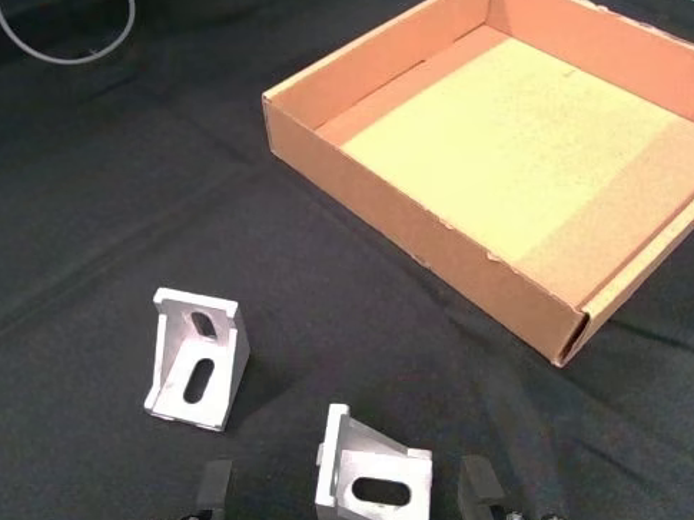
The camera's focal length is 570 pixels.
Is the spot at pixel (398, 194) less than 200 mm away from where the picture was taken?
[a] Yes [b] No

b

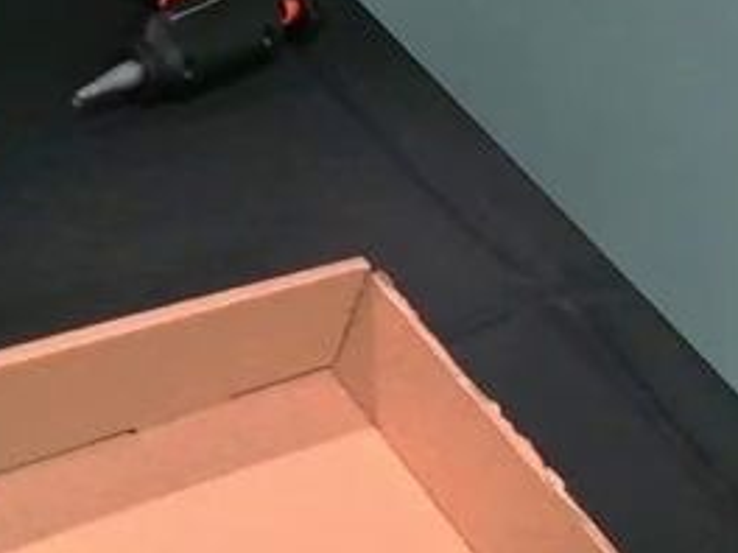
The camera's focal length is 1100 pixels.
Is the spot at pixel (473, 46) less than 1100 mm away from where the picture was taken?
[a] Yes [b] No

a

